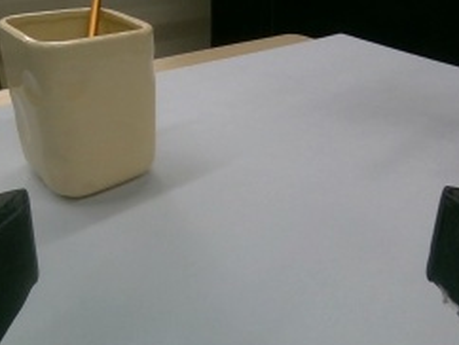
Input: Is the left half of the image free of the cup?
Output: no
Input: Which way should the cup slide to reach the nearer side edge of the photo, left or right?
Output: left
